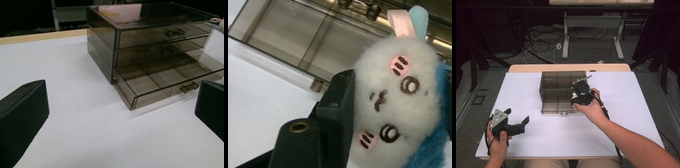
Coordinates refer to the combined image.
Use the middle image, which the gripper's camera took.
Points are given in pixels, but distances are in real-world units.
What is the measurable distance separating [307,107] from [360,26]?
9.4cm

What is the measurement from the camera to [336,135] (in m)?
0.07

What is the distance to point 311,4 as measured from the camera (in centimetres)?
25.0

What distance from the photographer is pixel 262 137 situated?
0.23 meters

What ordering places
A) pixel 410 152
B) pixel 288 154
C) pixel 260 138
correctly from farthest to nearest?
1. pixel 260 138
2. pixel 410 152
3. pixel 288 154

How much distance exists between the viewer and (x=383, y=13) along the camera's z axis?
7.12 inches

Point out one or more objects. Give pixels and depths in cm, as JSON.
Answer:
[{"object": "open drawer", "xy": [286, 30], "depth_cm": 25.0}, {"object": "small plush toy", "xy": [402, 106], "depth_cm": 7.8}]

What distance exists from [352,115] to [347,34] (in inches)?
6.12

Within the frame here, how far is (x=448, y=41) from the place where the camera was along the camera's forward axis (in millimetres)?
168

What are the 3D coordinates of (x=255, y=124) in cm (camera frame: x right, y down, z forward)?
(-7.7, 3.8, 23.6)

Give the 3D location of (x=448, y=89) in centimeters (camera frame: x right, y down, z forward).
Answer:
(3.9, 0.2, 7.9)

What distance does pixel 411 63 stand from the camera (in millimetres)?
75

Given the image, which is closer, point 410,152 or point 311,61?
point 410,152

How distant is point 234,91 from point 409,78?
0.21 metres

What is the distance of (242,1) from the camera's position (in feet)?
0.89

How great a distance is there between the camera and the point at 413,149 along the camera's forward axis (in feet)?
0.28

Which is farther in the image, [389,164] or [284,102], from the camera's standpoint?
[284,102]
